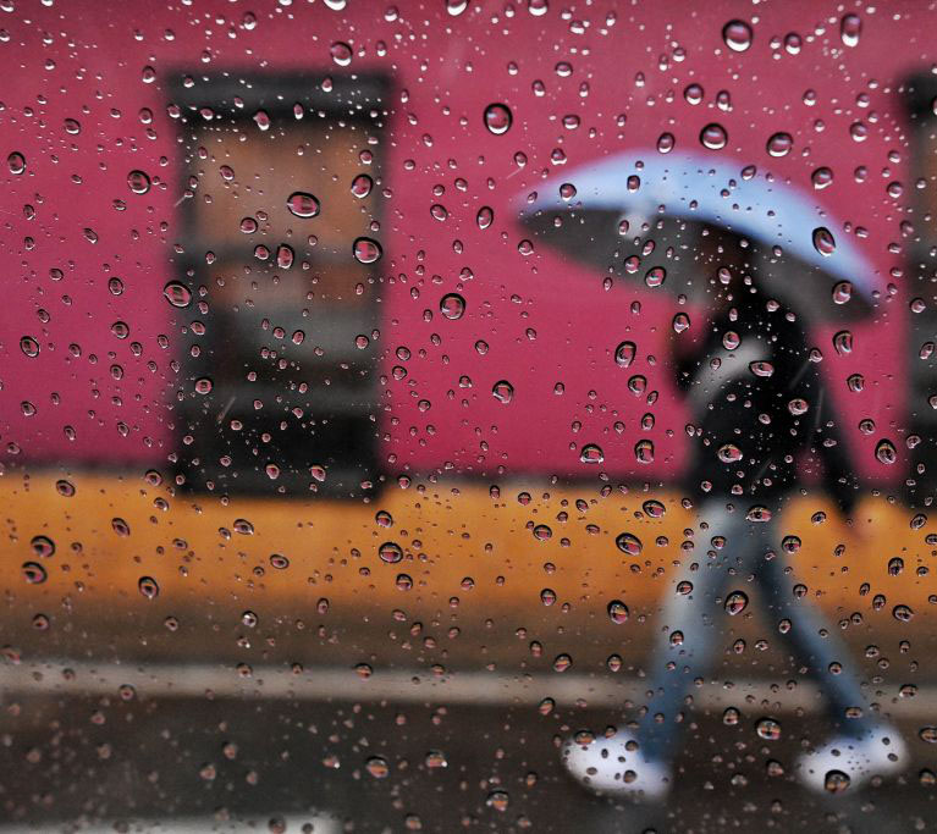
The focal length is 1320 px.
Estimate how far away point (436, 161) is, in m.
3.767
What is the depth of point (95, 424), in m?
3.855
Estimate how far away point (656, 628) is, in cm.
386.5
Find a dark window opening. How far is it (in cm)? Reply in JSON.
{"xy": [280, 282], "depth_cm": 387.7}
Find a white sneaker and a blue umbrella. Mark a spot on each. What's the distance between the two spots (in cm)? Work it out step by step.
White sneaker: pixel (616, 767), depth ≈ 386.6 cm
Blue umbrella: pixel (712, 204), depth ≈ 375.5 cm
Offset across the image ≈ 165.0 cm
Depth offset = 386.6 - 375.5 = 11.1 cm
Distance = √(offset across the image² + depth offset²) = √(165.0² + 11.1²) = 165.4 cm
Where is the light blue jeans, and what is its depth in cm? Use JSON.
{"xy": [714, 620], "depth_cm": 385.1}
